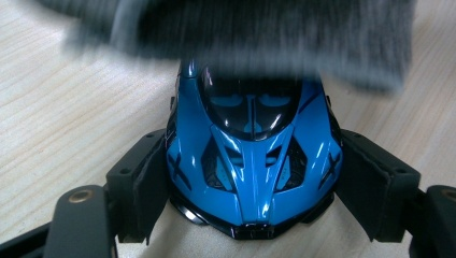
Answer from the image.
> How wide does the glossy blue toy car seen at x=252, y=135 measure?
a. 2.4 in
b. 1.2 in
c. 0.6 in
a.
